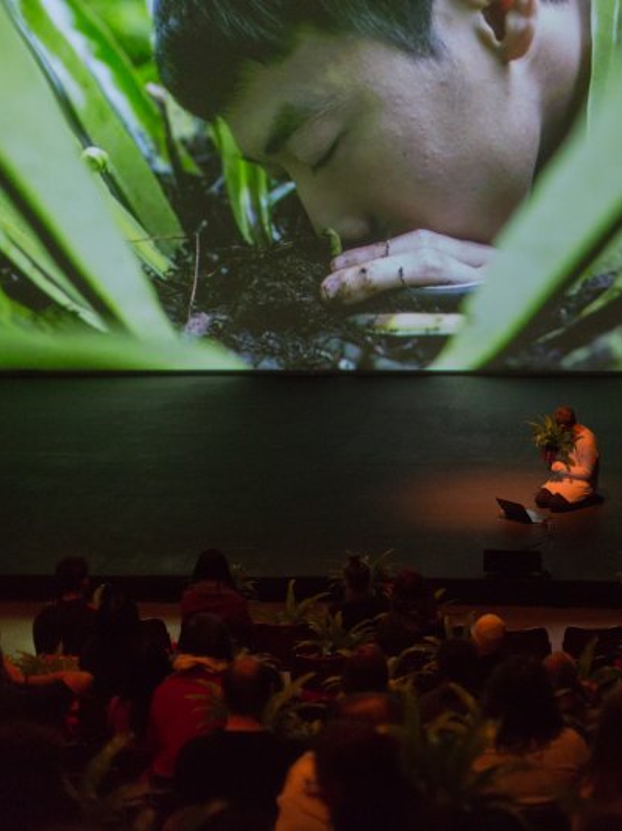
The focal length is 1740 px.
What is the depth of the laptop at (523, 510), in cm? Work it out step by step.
Edges: (498, 506), (545, 519)
Real size ≈ 26.3 cm
Apparent size = √((545 − 498)² + (519 − 506)²) = 49 px
Depth = focal length × real size ÷ apparent size = 1740 × 26.3 ÷ 49 = 933.9 cm
